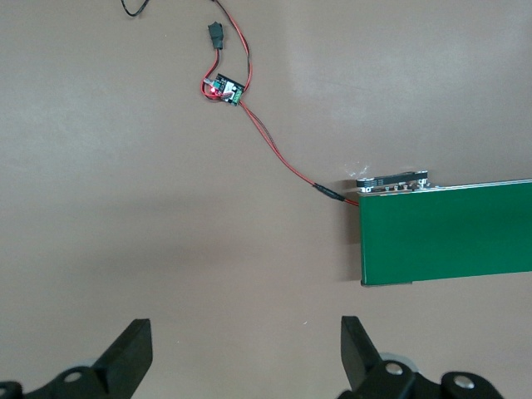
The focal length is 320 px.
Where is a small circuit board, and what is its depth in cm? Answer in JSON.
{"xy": [231, 91], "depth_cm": 52.6}
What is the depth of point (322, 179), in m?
0.564
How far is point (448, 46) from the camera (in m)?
0.519
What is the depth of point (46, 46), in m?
0.523
